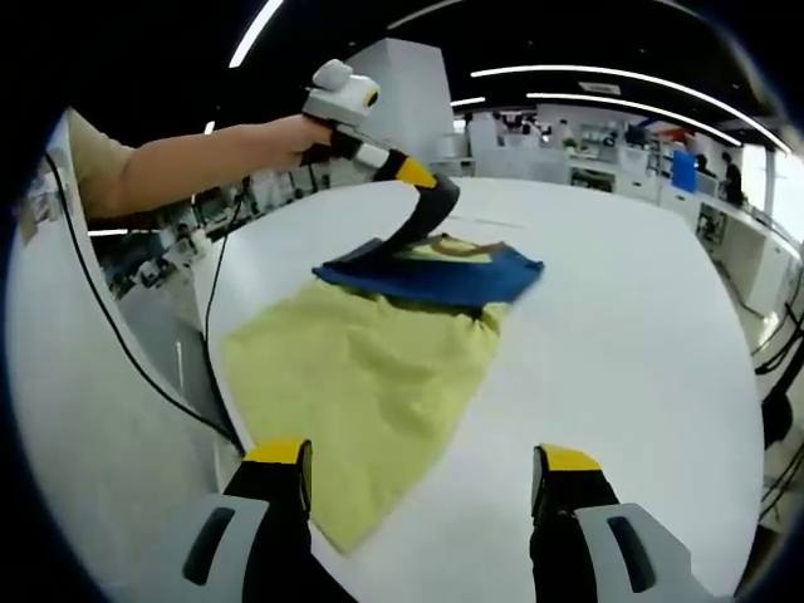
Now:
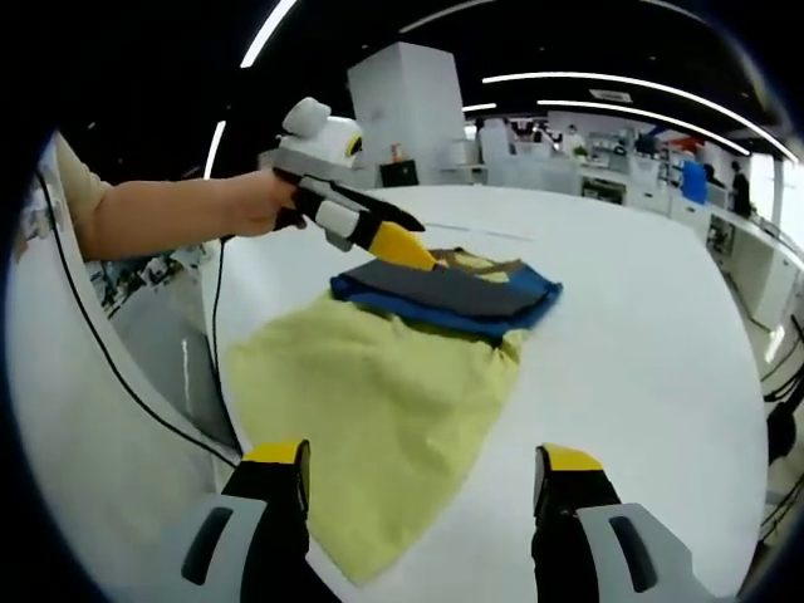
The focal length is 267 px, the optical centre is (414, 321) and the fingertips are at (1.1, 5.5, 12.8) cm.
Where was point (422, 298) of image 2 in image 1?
[407, 280]
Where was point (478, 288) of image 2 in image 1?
[461, 268]
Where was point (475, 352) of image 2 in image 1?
[457, 324]
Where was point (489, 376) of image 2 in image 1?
[470, 345]
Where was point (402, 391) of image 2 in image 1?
[388, 364]
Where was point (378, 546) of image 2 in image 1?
[362, 509]
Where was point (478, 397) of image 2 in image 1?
[459, 365]
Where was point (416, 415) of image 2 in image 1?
[401, 385]
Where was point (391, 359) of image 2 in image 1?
[377, 336]
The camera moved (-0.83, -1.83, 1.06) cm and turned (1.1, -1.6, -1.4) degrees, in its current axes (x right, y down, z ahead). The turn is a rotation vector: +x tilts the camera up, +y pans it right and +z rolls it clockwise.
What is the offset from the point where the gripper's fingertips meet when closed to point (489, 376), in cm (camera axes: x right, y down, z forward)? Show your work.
Match in image 1: (470, 345)
Lens distortion: small
Without the rotation = (470, 345) rotated by (-1.1, 1.6, 1.4) degrees = (477, 352)
Parallax in y = 352 − 376 = -24 px
Pixels from centre = 352 − 321 = 31 px
Depth = (focal length × move down − pixels from centre × move ahead) / parallax = (267 × (-1.83) − 31 × 1.06) / (-24) = (-488.61 − 32.86) / (-24) = -521.47 / (-24) = 21.7 cm
Right of the camera ≈ 6.4 cm
Down from the camera ≈ 4.7 cm
From the fingertips = (right, down, depth) − fingertips = (6.4, 4.7, 21.7) − (1.1, 5.5, 12.8) = (5.3, -0.8, 8.9) cm
Between the fingers? no
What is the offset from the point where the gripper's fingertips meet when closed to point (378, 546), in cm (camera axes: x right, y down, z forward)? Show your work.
Match in image 1: (362, 509)
Lens distortion: too large to triangulate
Depth by eye ≈ 12.2 cm
Right of the camera ≈ -2.3 cm
Down from the camera ≈ 14.1 cm
From the fingertips = (right, down, depth) − fingertips = (-2.3, 14.1, 12.2) − (1.1, 5.5, 12.8) = (-3.4, 8.6, -0.6) cm
Between the fingers? no
